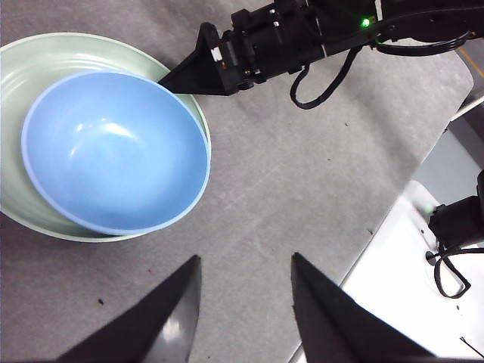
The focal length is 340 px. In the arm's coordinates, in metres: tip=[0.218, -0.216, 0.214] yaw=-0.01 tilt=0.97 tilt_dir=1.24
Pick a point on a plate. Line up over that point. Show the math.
Plate: at (46, 57)
Spot straight below the gripper: (148, 333)
Gap right in the image ≈ -0.125 m
Gap up in the image ≈ 0.206 m
Image right, in the arm's axes = (cos(yaw), sin(yaw)) = (cos(-0.01), sin(-0.01)) = (1.000, -0.010)
Image up, in the arm's axes = (-sin(yaw), cos(yaw)) = (0.010, 1.000)
Move = gap right × image right + gap up × image up = -0.125 × (1.000, -0.010) + 0.206 × (0.010, 1.000) = (-0.123, 0.207) m
Target = tip + move = (0.218, -0.216) + (-0.123, 0.207) = (0.095, -0.009) m
Distance to move = √((-0.123)² + 0.207²) = 0.241 m
Lined up to begin with (within 0.02 m)? 0.241 ≥ 0.02, so no
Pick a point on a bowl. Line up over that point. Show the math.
Bowl: at (114, 150)
Spot straight below the gripper: (148, 333)
Gap right in the image ≈ -0.055 m
Gap up in the image ≈ 0.144 m
Image right, in the arm's axes = (cos(yaw), sin(yaw)) = (cos(-0.01), sin(-0.01)) = (1.000, -0.010)
Image up, in the arm's axes = (-sin(yaw), cos(yaw)) = (0.010, 1.000)
Move = gap right × image right + gap up × image up = -0.055 × (1.000, -0.010) + 0.144 × (0.010, 1.000) = (-0.054, 0.145) m
Target = tip + move = (0.218, -0.216) + (-0.054, 0.145) = (0.164, -0.071) m
Distance to move = √((-0.054)² + 0.145²) = 0.155 m
Lined up to begin with (within 0.02 m)? 0.155 ≥ 0.02, so no
